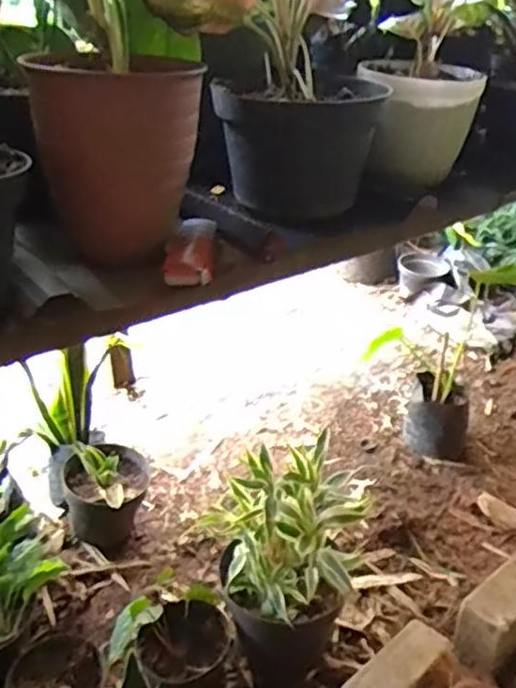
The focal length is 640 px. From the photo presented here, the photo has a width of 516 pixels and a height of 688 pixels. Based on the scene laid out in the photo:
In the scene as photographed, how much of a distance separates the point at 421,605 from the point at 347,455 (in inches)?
16.97

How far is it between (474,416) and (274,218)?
105.2 cm

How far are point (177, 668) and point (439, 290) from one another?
1.481 meters

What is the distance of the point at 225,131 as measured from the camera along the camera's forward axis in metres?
0.781

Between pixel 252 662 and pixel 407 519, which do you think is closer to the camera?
pixel 252 662

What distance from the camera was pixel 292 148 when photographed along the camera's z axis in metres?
0.769

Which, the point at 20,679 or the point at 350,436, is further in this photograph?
the point at 350,436

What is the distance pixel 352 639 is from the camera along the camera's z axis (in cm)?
111.7

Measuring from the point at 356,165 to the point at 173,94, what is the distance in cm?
28.4

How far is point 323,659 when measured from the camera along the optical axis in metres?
1.084

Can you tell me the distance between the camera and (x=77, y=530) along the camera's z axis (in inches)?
51.05

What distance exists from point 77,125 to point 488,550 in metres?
1.144

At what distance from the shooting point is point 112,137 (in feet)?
2.102

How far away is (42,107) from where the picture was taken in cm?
56.9

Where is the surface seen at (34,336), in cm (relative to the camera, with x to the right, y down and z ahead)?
(-20.1, -0.7, 57.4)

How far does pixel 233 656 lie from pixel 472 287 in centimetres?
140.1

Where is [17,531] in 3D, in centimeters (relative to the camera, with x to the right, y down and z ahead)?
(-41.8, 32.5, 112.9)

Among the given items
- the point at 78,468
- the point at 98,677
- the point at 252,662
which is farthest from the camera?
the point at 78,468

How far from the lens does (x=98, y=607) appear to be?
1196mm

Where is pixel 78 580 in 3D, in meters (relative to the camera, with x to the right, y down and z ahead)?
(-0.334, 0.438, 1.214)

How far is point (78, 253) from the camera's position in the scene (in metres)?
0.752

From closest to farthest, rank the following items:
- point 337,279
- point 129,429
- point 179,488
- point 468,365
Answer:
1. point 179,488
2. point 129,429
3. point 468,365
4. point 337,279

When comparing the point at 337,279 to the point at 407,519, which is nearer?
the point at 407,519
